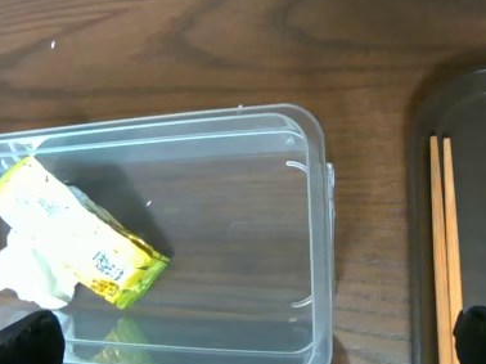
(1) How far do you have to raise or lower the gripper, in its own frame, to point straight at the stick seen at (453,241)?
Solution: Down 2.8 inches.
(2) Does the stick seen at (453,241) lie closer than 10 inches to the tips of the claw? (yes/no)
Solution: Yes.
